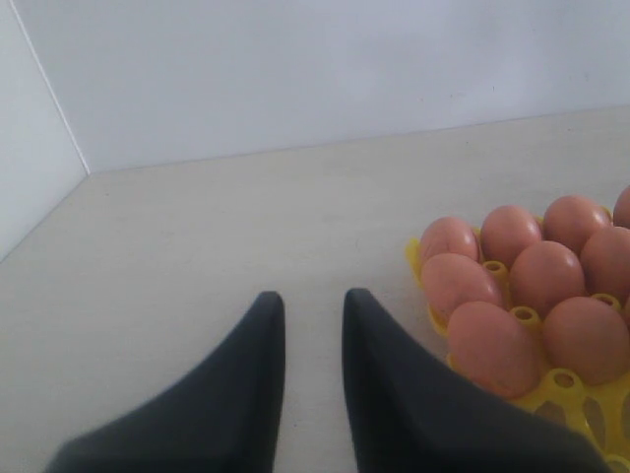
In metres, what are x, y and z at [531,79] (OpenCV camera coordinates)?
(0.282, -0.175, 0.633)

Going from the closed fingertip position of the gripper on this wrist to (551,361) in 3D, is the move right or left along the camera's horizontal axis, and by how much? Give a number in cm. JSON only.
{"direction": "right", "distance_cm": 12.7}

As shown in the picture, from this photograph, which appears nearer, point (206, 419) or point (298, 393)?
point (206, 419)

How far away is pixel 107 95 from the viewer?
26.92 inches

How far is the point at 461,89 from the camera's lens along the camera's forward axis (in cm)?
64.4

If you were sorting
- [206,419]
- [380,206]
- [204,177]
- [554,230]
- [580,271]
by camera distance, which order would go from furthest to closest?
[204,177], [380,206], [554,230], [580,271], [206,419]

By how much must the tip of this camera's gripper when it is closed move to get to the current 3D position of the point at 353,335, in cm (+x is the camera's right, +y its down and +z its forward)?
(0.7, -0.5, -1.3)

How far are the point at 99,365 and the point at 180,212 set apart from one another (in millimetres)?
239

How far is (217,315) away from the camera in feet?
1.364

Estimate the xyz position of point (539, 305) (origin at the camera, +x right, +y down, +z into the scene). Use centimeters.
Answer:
(13.5, 5.4, 29.0)

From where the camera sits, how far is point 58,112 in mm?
699

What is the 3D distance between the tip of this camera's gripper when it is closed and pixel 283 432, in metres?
0.214

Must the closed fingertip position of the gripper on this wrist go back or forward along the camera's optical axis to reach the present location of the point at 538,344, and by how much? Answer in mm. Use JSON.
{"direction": "forward", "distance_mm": 147}

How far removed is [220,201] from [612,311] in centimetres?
44.7

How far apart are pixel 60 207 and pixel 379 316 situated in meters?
0.679

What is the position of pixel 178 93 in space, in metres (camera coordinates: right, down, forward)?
(-0.185, -0.167, 0.669)

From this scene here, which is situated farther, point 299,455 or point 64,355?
point 64,355

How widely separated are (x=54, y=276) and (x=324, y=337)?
32.6cm

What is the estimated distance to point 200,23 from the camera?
613 mm

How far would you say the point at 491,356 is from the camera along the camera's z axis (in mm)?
256

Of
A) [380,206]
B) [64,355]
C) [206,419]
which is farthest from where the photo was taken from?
[380,206]

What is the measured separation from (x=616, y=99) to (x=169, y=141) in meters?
0.616

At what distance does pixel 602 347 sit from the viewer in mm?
247

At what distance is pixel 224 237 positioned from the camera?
52.7 cm

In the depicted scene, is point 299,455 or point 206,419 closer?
point 206,419

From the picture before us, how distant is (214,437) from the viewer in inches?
2.18

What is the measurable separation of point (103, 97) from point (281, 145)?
256mm
